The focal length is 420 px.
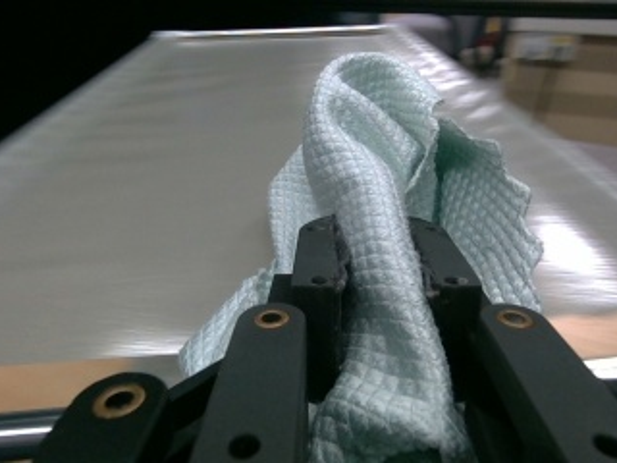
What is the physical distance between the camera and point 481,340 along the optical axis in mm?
69

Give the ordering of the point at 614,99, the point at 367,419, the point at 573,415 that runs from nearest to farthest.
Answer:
the point at 573,415 < the point at 367,419 < the point at 614,99

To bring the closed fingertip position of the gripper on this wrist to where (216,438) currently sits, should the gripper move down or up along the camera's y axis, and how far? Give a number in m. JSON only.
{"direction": "down", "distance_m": 0.018}

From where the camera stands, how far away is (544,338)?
0.065m

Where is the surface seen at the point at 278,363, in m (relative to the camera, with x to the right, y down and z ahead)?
(-0.004, 0.020, 0.062)

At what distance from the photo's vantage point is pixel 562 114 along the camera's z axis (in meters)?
1.374

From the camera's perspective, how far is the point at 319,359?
79 millimetres

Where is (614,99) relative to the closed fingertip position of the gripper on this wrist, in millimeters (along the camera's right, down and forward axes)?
(972, -434, 1172)

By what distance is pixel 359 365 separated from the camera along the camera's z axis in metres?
0.080

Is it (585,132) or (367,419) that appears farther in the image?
(585,132)

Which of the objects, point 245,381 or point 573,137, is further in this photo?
point 573,137

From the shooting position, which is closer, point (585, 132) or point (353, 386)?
point (353, 386)

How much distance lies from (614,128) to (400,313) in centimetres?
162.8

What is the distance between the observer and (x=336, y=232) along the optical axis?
4.02 inches

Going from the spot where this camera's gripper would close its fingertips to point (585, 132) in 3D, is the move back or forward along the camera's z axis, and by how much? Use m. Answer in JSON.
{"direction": "forward", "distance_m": 1.250}

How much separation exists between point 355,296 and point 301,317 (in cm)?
1.8

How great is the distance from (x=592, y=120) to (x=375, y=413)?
1.627 meters

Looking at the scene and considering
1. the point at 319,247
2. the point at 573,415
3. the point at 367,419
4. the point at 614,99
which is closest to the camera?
the point at 573,415

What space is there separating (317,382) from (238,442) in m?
0.030

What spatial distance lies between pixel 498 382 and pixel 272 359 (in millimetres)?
34

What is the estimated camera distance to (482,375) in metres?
0.070

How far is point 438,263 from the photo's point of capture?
8.4 centimetres

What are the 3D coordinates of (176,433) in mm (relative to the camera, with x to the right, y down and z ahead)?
(-20, 30, 64)

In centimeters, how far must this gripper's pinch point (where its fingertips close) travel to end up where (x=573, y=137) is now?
159.5

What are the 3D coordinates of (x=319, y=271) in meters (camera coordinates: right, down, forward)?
(0.002, 0.008, 0.082)

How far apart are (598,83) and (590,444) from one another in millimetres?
1615

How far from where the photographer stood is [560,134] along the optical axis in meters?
1.399
